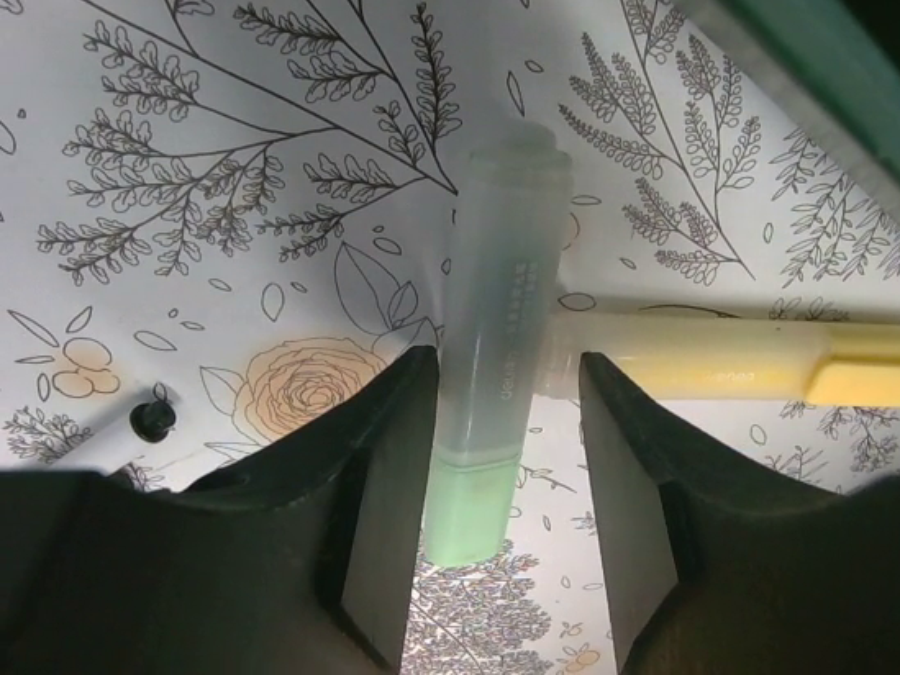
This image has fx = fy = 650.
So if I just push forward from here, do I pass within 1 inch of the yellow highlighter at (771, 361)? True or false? False
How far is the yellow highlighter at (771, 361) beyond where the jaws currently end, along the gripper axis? 0.4 inches
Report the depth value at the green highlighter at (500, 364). 5.9 inches
